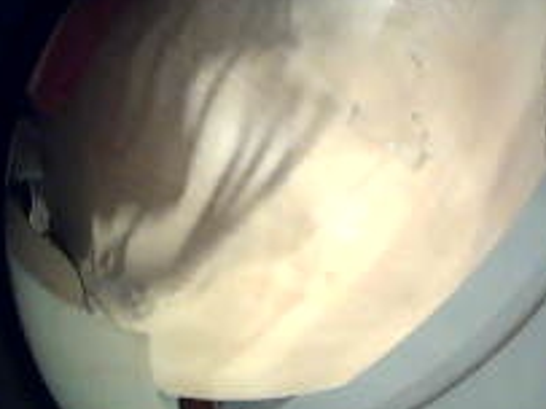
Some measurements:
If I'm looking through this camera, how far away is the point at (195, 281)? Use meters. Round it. The camera is 0.11 meters from the point at (195, 281).
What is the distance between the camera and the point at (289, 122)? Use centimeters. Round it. 8 centimeters.
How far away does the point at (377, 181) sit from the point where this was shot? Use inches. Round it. The camera is 4 inches from the point at (377, 181).
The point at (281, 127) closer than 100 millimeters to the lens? Yes.
